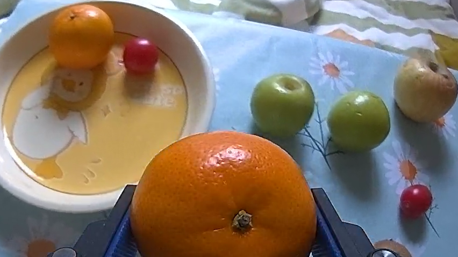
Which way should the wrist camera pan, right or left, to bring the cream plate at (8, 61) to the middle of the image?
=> Left.
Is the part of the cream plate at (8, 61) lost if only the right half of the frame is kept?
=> Yes.
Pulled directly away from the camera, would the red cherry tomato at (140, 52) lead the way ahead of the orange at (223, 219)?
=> Yes.
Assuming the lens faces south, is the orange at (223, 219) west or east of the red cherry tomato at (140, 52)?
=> West.
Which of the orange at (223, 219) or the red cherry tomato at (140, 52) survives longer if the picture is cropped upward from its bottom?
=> The red cherry tomato.
